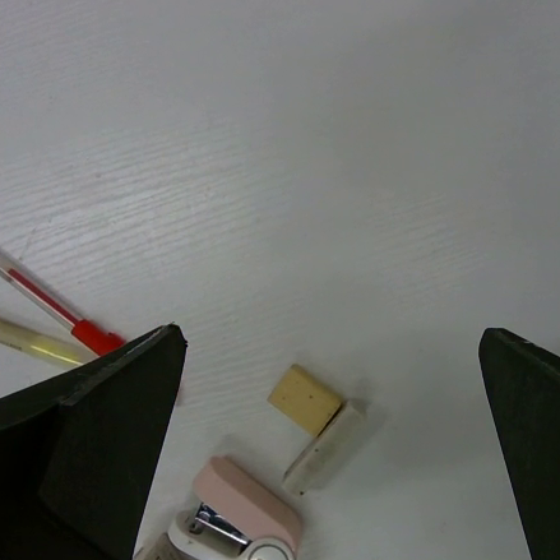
In the pointing direction, the distance still to close between the jaws and the red pen is 6 cm.
In the pointing direction, the distance still to close between the jaws and the small tan eraser is 4 cm.
Measured against the claw, the pink stapler lies left.
With the gripper as reference, the red pen sits to the left.
The camera is separated from the pink stapler by 24 cm.
